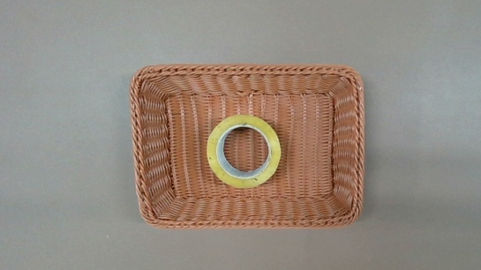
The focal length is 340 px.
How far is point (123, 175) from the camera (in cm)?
57.7
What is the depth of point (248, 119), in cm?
51.3
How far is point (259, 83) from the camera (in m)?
0.530
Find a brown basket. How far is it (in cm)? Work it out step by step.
Pixel: (311, 103)
Endpoints: (133, 146), (363, 146)
Span in pixels = 363 − 133 = 230 px
Physical span ≈ 34.4 cm
Distance = focal length × physical span / span in pixels = 340 × 34.4 / 230 = 50.9 cm
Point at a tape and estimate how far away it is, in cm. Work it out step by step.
Pixel: (238, 178)
Endpoints: (206, 151), (280, 151)
Span in pixels = 280 − 206 = 74 px
Physical span ≈ 11.1 cm
Distance = focal length × physical span / span in pixels = 340 × 11.1 / 74 = 51.0 cm
